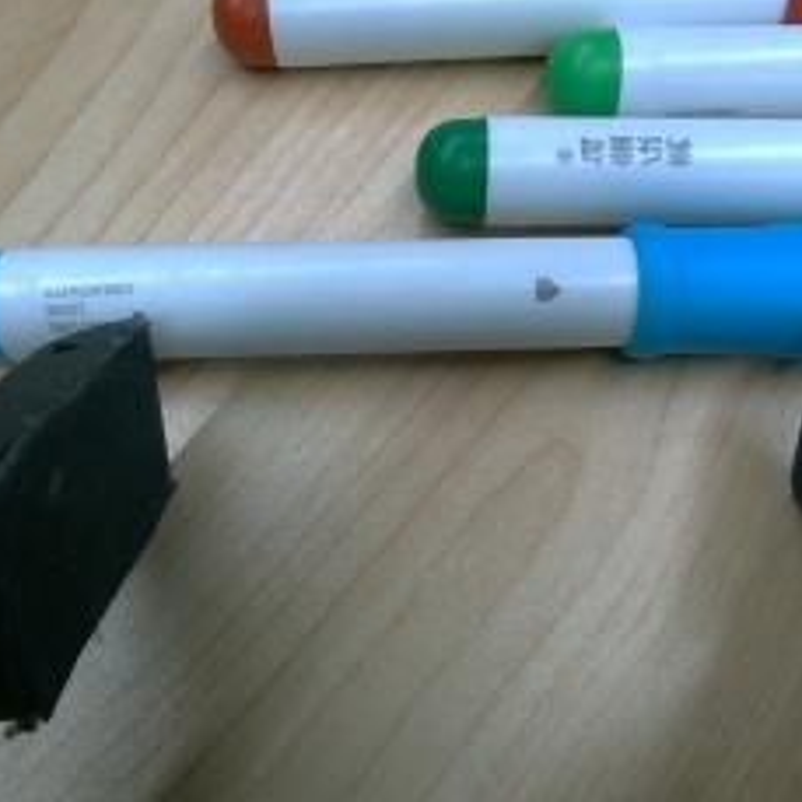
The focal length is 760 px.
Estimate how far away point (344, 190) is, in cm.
11.8
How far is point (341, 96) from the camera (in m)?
0.126
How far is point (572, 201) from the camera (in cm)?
10.5
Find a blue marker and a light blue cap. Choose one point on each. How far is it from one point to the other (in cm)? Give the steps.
Blue marker: at (656, 292), depth ≈ 9.3 cm
Light blue cap: at (744, 285), depth ≈ 9.4 cm
Gap across the image ≈ 1.1 cm
Depth gap = 9.4 − 9.3 = 0.1 cm
Distance = √(gap across the image² + depth gap²) = √(1.1² + 0.1²) = 1.1 cm
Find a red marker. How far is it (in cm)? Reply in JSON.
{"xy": [309, 12], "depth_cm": 11.6}
